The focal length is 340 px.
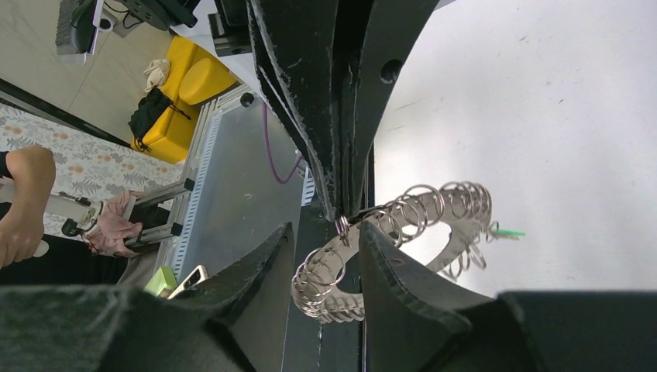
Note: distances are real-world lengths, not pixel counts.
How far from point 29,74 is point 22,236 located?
190.1 cm

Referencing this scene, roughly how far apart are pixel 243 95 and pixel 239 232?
15.63 inches

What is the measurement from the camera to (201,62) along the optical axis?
2360 millimetres

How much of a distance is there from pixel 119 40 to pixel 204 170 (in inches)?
92.29

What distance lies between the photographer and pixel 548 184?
0.40 m

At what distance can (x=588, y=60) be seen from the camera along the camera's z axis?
0.43 m

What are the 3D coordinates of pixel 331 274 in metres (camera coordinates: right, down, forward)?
(0.001, 0.046, 0.180)

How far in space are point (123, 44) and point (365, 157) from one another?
10.131 ft

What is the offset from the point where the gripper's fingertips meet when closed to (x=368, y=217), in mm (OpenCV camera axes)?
(21, -4, 17)

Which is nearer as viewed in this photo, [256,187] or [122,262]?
[256,187]

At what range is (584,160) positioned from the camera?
388mm

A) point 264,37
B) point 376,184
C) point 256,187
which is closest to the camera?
point 264,37

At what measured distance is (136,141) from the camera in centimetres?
238.5

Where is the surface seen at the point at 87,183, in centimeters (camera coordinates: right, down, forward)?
(-157.0, -3.6, 215.1)

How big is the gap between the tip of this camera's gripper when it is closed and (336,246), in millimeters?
24

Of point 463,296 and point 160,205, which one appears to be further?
point 160,205

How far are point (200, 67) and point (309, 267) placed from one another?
2.50 m

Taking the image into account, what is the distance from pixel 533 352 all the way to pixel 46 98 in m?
2.84

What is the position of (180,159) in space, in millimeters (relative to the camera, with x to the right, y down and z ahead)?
(-1071, -214, 2411)

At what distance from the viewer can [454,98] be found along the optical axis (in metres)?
0.53

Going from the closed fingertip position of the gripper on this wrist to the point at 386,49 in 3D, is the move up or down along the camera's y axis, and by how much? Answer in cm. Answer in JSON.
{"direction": "up", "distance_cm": 6.1}

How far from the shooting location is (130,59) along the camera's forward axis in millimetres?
2569

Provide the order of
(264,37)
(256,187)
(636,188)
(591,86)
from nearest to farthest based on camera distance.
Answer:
(264,37), (636,188), (591,86), (256,187)

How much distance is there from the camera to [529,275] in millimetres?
369

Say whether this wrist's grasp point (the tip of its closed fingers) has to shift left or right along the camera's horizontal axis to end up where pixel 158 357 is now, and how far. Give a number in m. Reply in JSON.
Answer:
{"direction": "left", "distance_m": 0.018}

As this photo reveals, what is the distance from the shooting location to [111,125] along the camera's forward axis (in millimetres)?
2393

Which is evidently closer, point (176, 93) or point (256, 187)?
point (256, 187)
